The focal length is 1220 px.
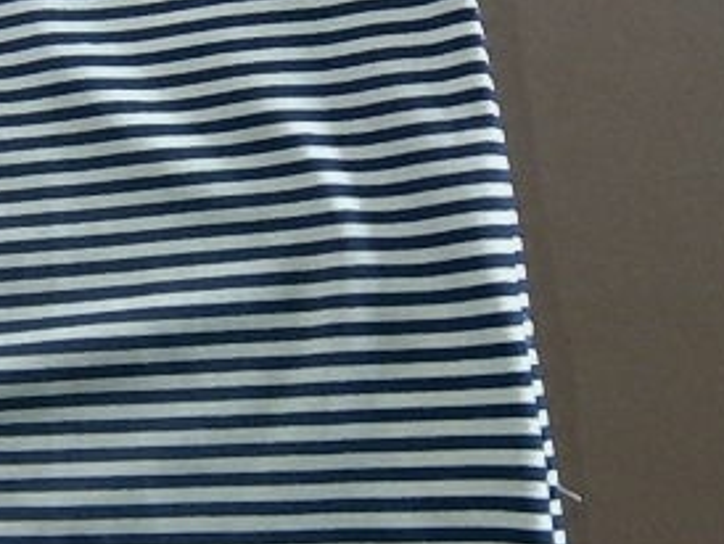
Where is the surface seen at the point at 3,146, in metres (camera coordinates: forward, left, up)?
(0.302, 0.087, 0.031)

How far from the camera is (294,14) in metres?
0.292

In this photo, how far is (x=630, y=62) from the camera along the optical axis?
275mm

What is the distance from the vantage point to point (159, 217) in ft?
0.959

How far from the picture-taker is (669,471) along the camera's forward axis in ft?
0.865

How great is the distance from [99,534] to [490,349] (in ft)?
0.321

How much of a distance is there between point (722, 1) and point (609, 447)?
4.10 inches

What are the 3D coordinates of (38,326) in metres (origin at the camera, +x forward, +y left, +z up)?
(0.294, 0.076, -0.012)

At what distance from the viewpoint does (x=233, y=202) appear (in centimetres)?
28.8

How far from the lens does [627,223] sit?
0.271 metres

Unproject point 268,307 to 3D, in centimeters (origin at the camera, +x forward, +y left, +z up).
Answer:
(28.3, 2.1, -0.8)

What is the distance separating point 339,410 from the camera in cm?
27.6

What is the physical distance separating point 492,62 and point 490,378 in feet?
0.242

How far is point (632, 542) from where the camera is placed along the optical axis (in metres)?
0.264

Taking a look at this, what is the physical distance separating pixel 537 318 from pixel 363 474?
0.169ft

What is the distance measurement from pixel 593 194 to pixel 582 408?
1.87 inches

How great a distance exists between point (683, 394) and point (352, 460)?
7.4 centimetres

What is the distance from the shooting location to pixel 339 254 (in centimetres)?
27.9
